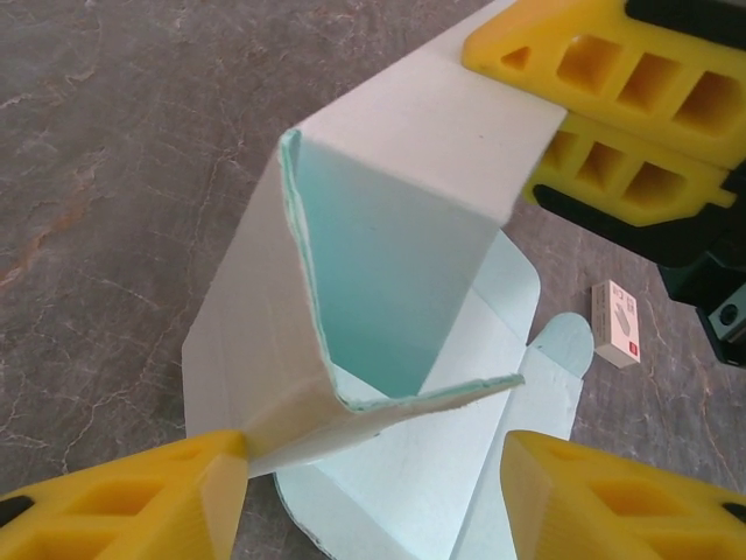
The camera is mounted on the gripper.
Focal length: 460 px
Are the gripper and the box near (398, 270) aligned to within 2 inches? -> yes
